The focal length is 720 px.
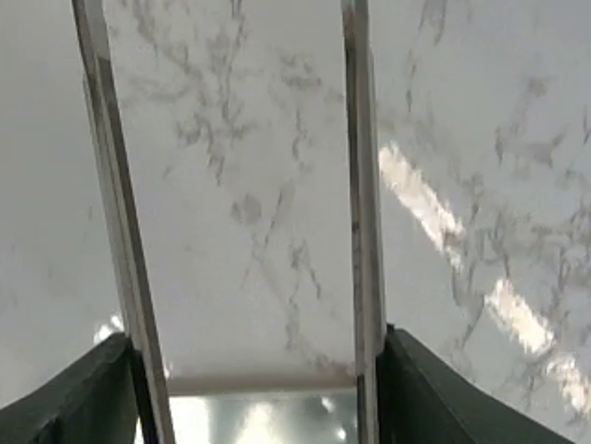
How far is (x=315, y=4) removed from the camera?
1.010ft

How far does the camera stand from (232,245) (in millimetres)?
315

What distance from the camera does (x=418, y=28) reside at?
0.31 metres

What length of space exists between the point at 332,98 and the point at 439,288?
0.312 ft

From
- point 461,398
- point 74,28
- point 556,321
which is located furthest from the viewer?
point 556,321

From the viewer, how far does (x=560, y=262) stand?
32.3cm

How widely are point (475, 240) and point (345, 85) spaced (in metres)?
0.09

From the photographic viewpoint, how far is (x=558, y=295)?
324 mm

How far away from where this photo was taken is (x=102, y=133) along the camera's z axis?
12.11 inches

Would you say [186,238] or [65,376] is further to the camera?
[186,238]

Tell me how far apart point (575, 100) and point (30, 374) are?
0.876 ft

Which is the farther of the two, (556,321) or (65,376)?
(556,321)

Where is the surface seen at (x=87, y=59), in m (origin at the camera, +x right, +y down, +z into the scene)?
(-0.088, -0.068, 0.305)

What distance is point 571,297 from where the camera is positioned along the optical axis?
0.33 m

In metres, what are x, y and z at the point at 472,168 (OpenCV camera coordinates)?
(0.076, -0.023, 0.317)

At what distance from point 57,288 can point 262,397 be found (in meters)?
0.10

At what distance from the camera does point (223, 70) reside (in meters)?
0.31

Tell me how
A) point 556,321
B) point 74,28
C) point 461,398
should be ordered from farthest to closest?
point 556,321 → point 74,28 → point 461,398

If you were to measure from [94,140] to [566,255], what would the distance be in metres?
0.21

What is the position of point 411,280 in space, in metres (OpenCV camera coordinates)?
(0.051, 0.026, 0.320)

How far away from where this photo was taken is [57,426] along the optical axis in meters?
0.09

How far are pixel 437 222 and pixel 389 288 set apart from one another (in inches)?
1.40

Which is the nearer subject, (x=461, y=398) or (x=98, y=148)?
(x=461, y=398)
